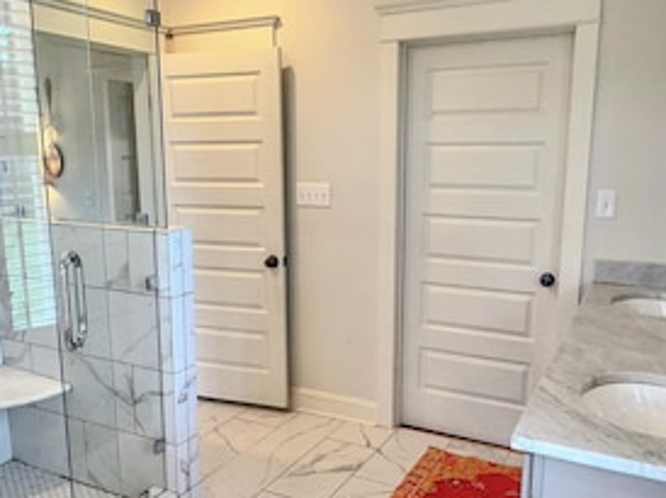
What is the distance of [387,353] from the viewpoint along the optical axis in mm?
3185

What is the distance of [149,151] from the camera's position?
10.5 feet

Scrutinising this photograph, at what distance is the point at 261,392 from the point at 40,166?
1.68 m

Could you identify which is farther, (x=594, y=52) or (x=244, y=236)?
(x=244, y=236)

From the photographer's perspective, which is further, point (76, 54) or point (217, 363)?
point (217, 363)

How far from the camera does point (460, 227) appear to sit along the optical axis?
304 cm

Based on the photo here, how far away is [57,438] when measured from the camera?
8.59 ft

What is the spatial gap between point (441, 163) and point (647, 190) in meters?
0.93

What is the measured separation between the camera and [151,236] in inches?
91.8

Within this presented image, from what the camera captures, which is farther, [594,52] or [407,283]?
[407,283]

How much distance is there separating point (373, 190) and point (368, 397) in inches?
44.5

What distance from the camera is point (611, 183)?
2653 mm

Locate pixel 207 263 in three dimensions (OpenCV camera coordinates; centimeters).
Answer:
(-71, 9, 348)

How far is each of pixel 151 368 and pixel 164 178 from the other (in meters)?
1.24

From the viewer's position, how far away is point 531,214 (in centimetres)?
288

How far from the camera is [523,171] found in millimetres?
2868

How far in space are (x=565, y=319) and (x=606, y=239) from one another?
41cm

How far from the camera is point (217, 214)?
3421 millimetres

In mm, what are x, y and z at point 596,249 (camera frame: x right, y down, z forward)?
(1177, 7, 2714)

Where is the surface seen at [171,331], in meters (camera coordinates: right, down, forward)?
(-0.62, 0.32, 2.34)

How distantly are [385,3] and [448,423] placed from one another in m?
2.15
